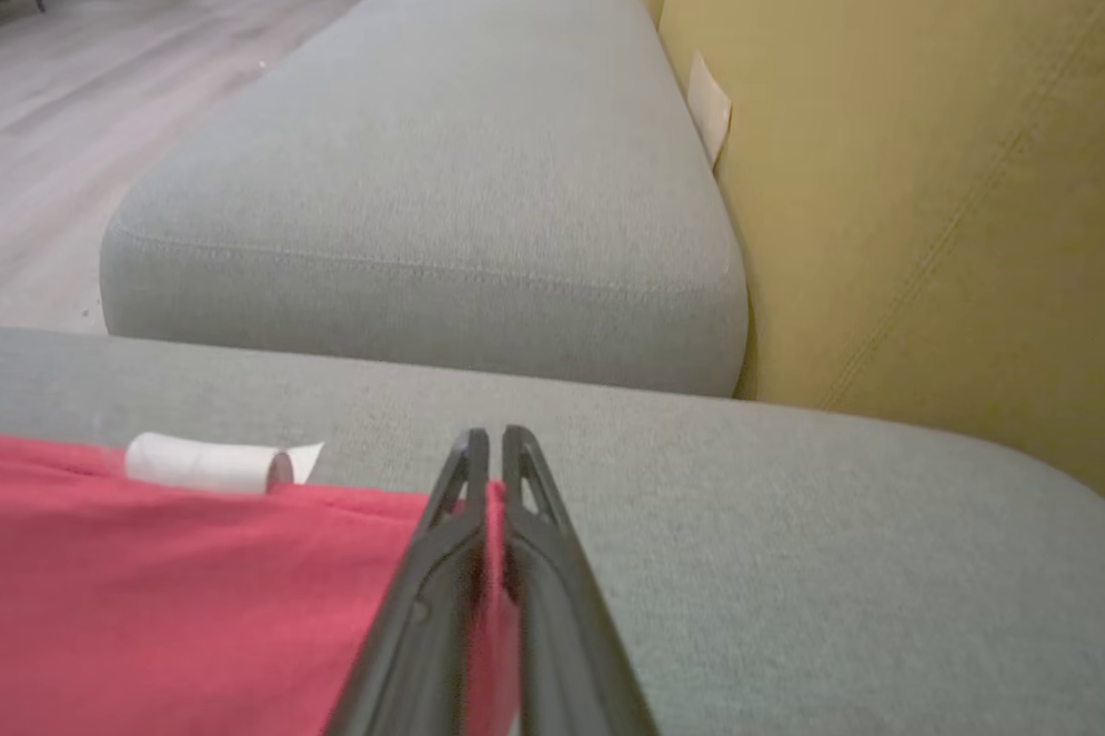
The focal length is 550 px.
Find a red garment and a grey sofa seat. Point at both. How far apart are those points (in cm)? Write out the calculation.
Red garment: pixel (40, 605), depth ≈ 16.0 cm
Grey sofa seat: pixel (440, 205), depth ≈ 43.7 cm
Gap in the image plane ≈ 23.8 cm
Depth gap = 43.7 − 16.0 = 27.7 cm
Total distance = √(gap in the image plane² + depth gap²) = √(23.8² + 27.7²) = 36.5 cm
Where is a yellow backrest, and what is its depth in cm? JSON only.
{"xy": [958, 164], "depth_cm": 28.2}
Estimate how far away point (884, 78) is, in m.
0.331
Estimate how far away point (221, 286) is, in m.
0.429
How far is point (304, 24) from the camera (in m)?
2.132
